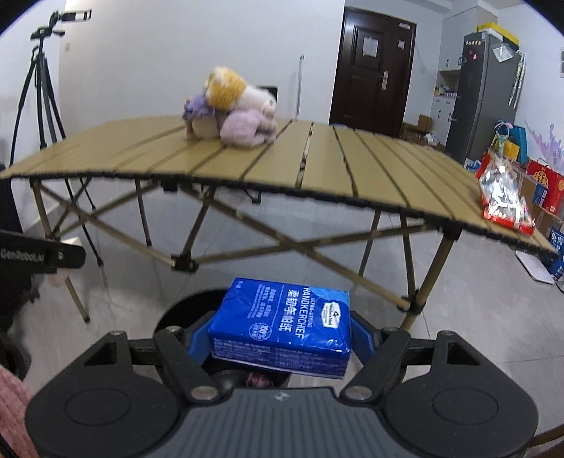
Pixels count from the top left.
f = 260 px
How far into the scene is the spot at (253, 97), counting from the camera, in centimetres?
Answer:
About 34.5 cm.
Of the two, the spot at (253, 186) and the spot at (147, 65), which one is farther back?
Answer:
The spot at (147, 65).
Calculate the distance from the spot at (149, 236) to the spot at (253, 186). (in centimetres)
Answer:
About 85.0 cm.
What distance separates the spot at (431, 91) from the camera, in centimetres?
Answer:
About 303.0 cm.
Which is the far one, the spot at (149, 236) or the spot at (228, 115)?
Answer:
The spot at (149, 236).
Depth of the spot at (152, 310) from the viewer, in centimetres?
Answer:
About 70.5 cm.
What distance is there between the spot at (431, 91) and the spot at (147, 65), in centimetres?
Answer:
About 390.0 cm.
